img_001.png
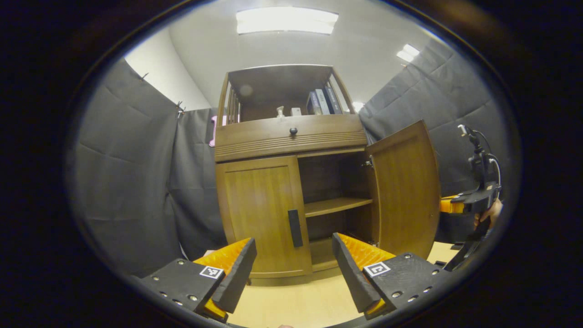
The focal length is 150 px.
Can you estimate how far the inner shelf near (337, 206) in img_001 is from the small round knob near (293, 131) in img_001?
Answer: about 379 millimetres
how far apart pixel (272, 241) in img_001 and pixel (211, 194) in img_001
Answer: about 809 millimetres
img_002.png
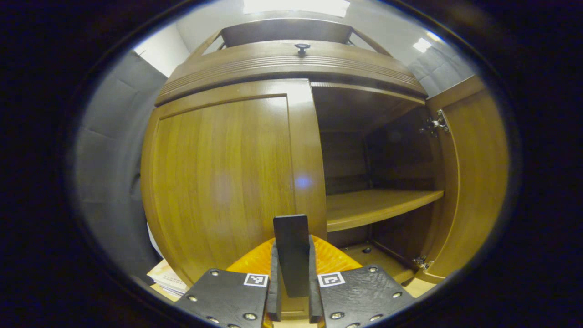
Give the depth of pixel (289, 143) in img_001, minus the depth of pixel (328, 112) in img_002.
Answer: 194 millimetres
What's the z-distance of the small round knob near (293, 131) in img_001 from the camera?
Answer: about 516 millimetres
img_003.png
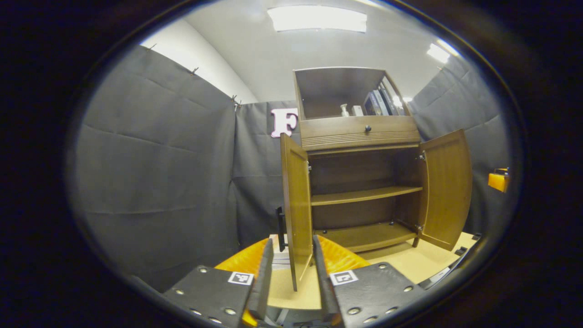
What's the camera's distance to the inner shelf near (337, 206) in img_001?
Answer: about 559 millimetres
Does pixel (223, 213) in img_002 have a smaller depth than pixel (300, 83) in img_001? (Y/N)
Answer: Y
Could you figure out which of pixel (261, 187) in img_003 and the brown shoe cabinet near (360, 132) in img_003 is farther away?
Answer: pixel (261, 187) in img_003
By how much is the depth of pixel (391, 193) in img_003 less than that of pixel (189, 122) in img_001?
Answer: 557 millimetres
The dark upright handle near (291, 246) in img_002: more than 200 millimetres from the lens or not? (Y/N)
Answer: N
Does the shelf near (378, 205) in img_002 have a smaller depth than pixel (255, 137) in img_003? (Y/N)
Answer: Y
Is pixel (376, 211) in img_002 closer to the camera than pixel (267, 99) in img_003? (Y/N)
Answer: Y
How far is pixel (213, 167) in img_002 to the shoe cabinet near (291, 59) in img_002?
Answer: about 236 millimetres
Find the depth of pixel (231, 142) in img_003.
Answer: about 1247 millimetres
